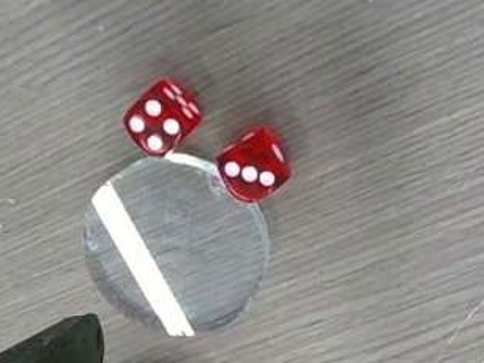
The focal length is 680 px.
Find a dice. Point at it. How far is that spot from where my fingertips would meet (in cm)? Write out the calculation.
Where the fingertips would meet: pixel (289, 341), depth ≈ 14.9 cm
Dice: pixel (163, 119), depth ≈ 20.2 cm
Ahead = object depth - fingertip depth = 20.2 - 14.9 = 5.3 cm
Right of the fingertips ≈ -3.9 cm
Down from the fingertips ≈ -6.0 cm
Straight-line distance = sqrt(ahead^2 + right^2 + down^2) = sqrt(5.3^2 + (-3.9)^2 + (-6.0)^2) = 8.9 cm
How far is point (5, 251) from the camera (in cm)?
24.5
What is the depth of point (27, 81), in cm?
22.0
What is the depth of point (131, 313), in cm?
24.4
